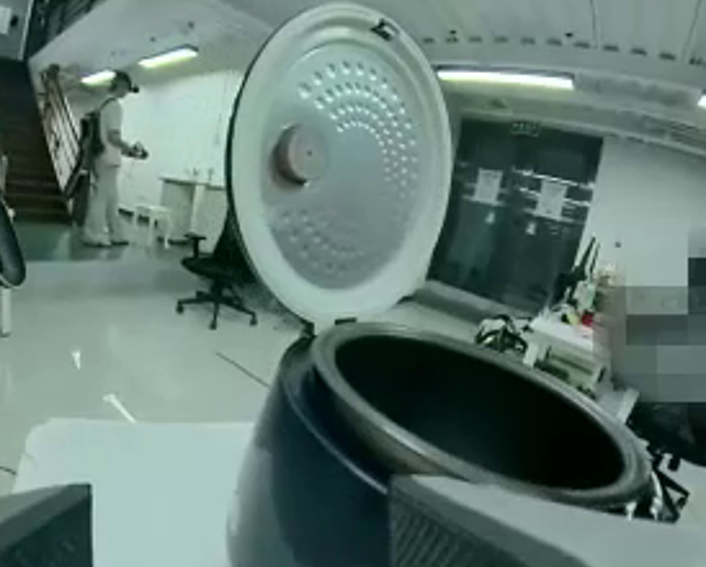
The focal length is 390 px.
camera distance: pixel 94,313 less than pixel 194,186?
Yes.
Which is the more faraway one, pixel 50,161 or pixel 52,346?
pixel 50,161
Which is closest to the camera between pixel 189,45 and pixel 60,382?
pixel 60,382
Depth of pixel 94,235 from the viewer (meters)? Digits only.
3.57
